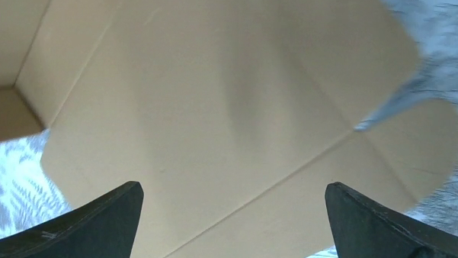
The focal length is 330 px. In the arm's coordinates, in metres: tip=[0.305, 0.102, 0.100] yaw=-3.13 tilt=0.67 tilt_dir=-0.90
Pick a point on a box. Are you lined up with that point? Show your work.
Box: pixel (209, 71)
Where the gripper would land if lowered straight down: (295, 130)
Offset right in the picture ≈ -0.068 m
Offset up in the picture ≈ 0.038 m
Picture right, in the arm's axes = (cos(yaw), sin(yaw)) = (cos(-3.13), sin(-3.13)) = (-1.000, -0.012)
Picture up, in the arm's axes = (-sin(yaw), cos(yaw)) = (0.012, -1.000)
Move = offset right × picture right + offset up × picture up = -0.068 × (-1.000, -0.012) + 0.038 × (0.012, -1.000) = (0.068, -0.037) m
Goal = tip + move = (0.305, 0.102) + (0.068, -0.037) = (0.373, 0.065) m
Length of the move = √(0.068² + (-0.037)²) = 0.077 m
Lined up (within 0.02 m)? 0.077 ≥ 0.02, so no
